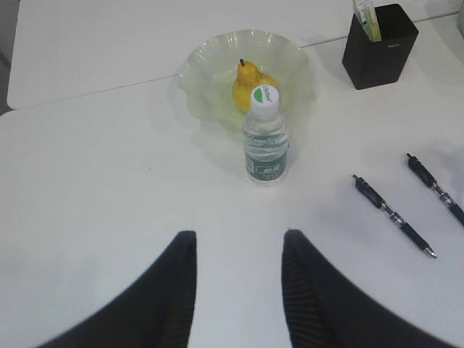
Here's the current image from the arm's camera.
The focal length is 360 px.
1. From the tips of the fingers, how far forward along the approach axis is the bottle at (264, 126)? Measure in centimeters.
29.6 cm
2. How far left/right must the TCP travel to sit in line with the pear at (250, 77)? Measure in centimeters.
right 2.2 cm
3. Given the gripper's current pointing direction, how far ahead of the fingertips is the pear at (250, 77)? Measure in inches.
17.6 in
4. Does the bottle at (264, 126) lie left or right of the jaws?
right
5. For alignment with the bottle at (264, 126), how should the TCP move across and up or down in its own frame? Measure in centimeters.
right 3.3 cm / down 3.6 cm
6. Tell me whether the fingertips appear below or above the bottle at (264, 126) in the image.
below
